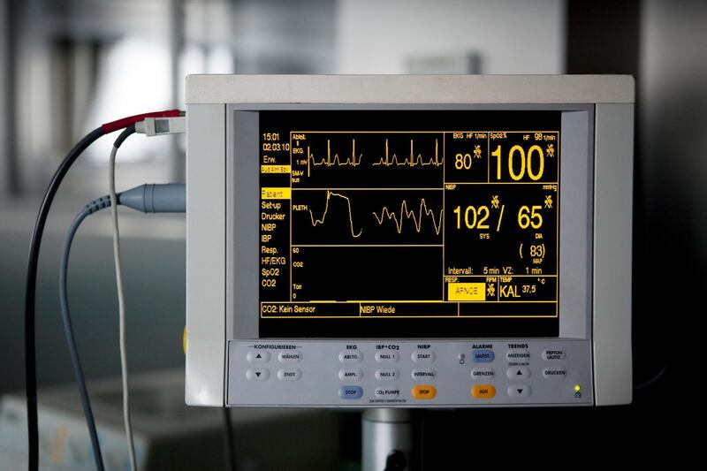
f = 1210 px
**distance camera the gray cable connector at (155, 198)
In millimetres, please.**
794

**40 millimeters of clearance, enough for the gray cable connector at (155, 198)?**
Yes.

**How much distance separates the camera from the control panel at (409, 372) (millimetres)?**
750

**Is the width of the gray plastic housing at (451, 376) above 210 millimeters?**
Yes.

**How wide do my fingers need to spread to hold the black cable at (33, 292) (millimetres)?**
5

